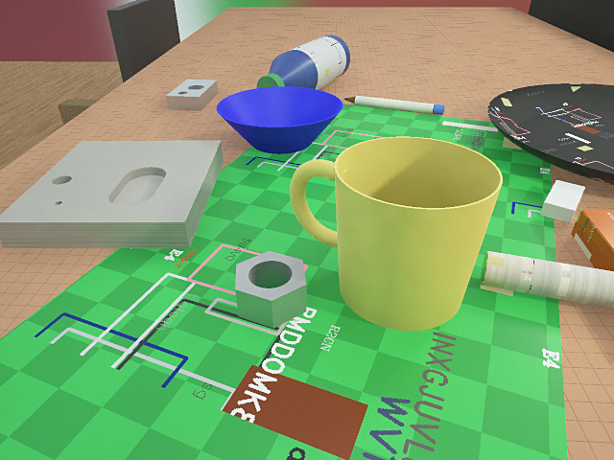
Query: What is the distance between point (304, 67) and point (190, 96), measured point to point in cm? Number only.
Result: 14.0
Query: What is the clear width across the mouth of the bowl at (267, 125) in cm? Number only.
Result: 12.0
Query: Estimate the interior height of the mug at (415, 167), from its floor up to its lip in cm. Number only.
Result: 7.7
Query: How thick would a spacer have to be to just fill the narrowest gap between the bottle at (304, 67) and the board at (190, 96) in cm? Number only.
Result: 7.2
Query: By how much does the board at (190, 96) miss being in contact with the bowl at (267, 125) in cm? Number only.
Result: 8.3
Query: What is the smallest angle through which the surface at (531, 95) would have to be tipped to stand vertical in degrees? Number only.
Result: 52
